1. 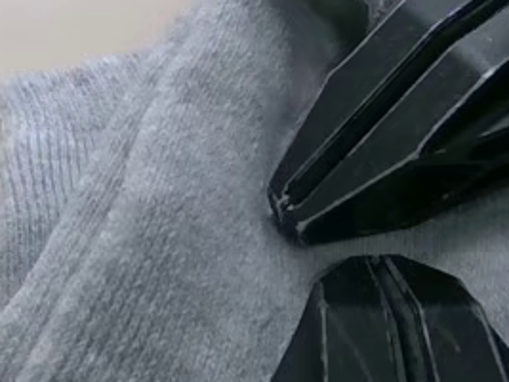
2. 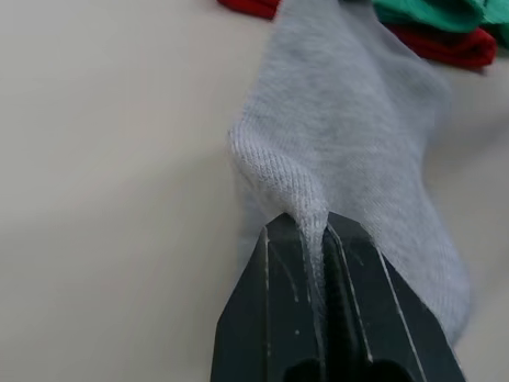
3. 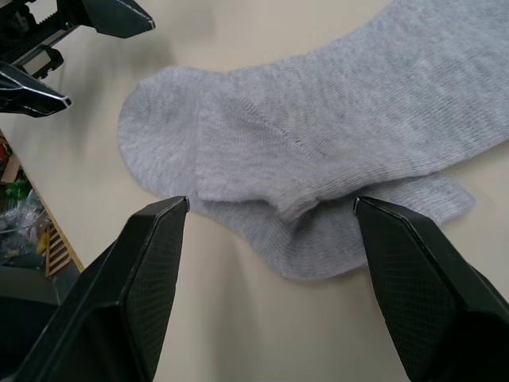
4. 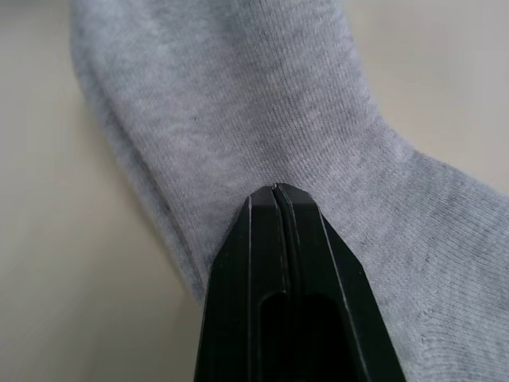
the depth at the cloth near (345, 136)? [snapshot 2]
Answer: 5.0 inches
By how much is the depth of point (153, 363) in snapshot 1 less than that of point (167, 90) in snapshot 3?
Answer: 4.1 inches
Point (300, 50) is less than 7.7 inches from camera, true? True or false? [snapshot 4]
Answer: true
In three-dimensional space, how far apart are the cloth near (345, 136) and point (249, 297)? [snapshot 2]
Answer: 2.9 inches
